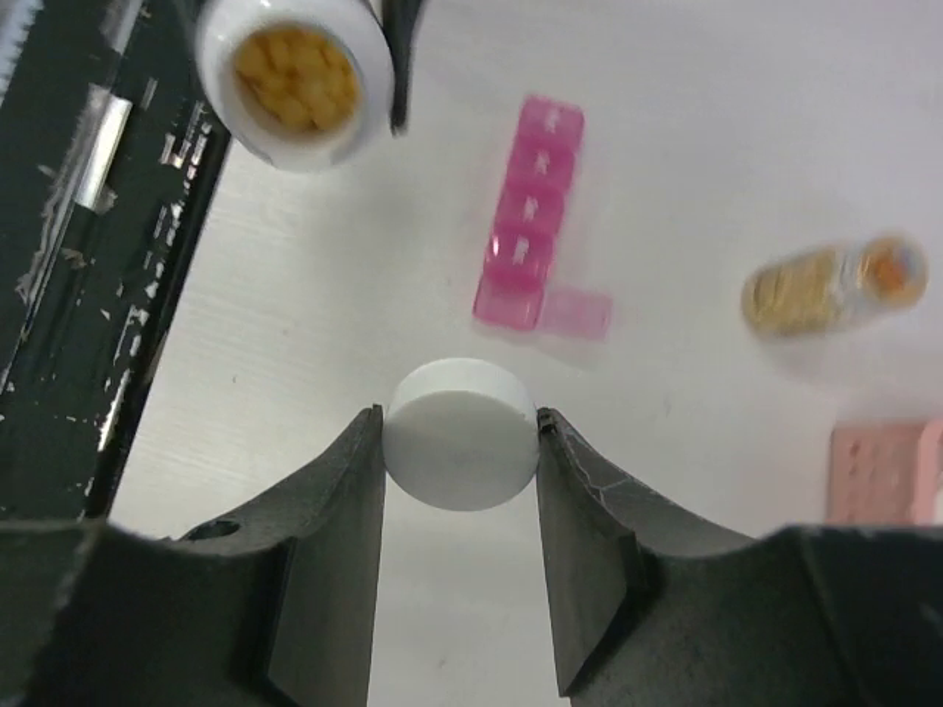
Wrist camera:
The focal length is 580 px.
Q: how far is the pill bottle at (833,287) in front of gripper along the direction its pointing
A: 13.8 cm
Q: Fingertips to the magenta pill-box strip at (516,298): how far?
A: 19.7 cm
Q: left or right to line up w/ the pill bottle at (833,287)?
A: right
